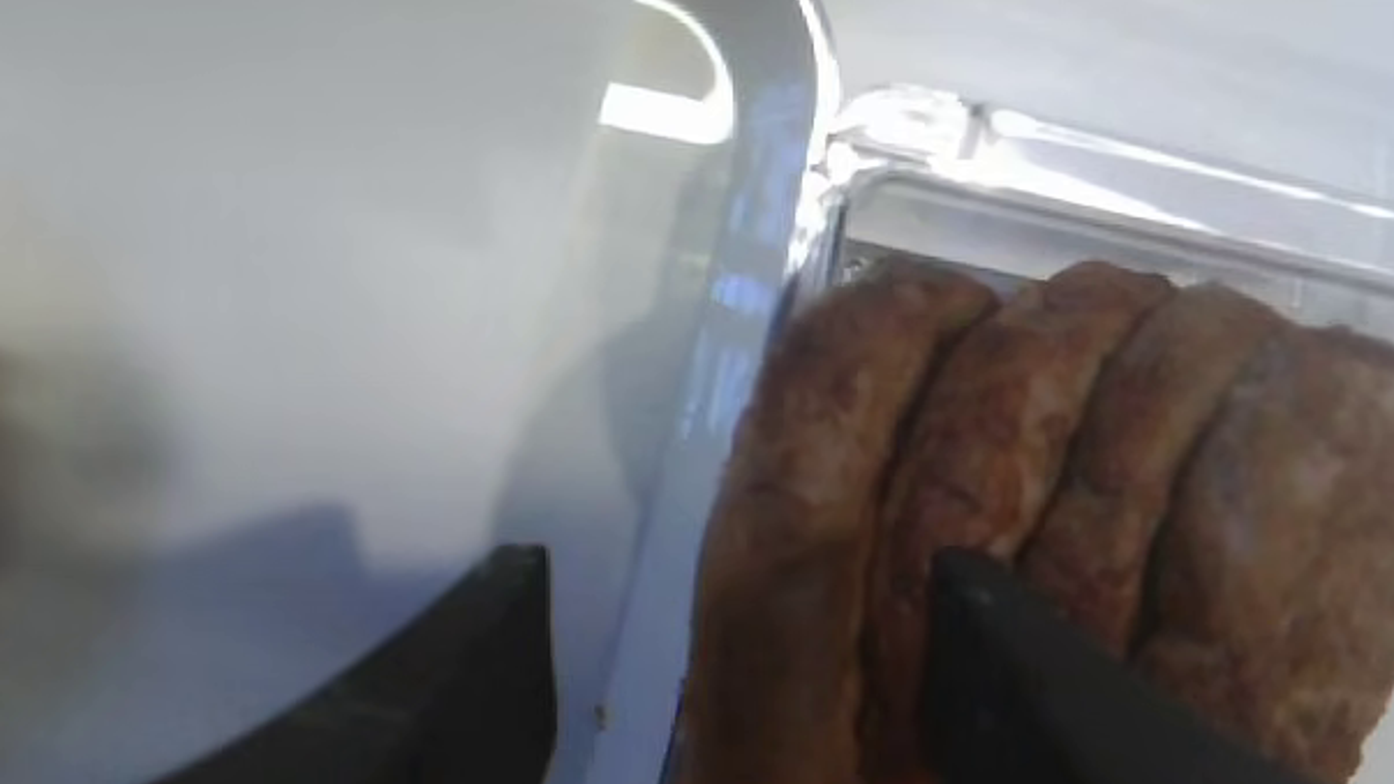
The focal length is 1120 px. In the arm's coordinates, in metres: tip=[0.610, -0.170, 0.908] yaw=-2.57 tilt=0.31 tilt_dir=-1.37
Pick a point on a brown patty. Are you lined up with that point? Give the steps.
Brown patty: pixel (1298, 549)
Where the gripper would land: (726, 591)
Offset right in the image: about 0.075 m
Offset up in the image: about 0.003 m
Image right, in the arm's axes = (cos(yaw), sin(yaw)) = (cos(-2.57), sin(-2.57)) = (-0.841, -0.541)
Image up, in the arm's axes = (-sin(yaw), cos(yaw)) = (0.541, -0.841)
Move = offset right * image right + offset up * image up = 0.075 * (-0.841, -0.541) + 0.003 * (0.541, -0.841) = (-0.061, -0.043) m
New position = tip + move = (0.610, -0.170) + (-0.061, -0.043) = (0.549, -0.213) m
Length of the move = sqrt((-0.061)^2 + (-0.043)^2) = 0.075 m
Lined up (within 0.02 m)? 0.075 >= 0.02, so no
